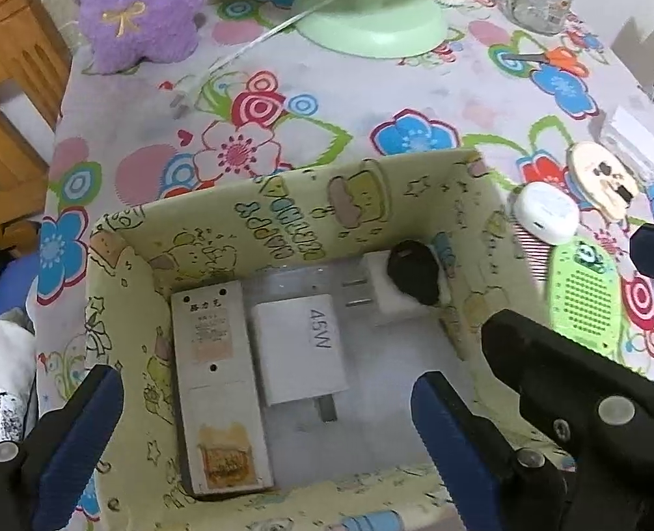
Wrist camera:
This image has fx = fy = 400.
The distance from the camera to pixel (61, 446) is 2.7 in.
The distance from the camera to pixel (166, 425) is 7.2 in.
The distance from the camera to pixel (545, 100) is 13.4 in.
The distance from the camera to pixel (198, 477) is 7.3 in.
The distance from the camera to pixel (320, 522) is 4.9 in.
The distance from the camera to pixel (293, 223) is 7.9 in.
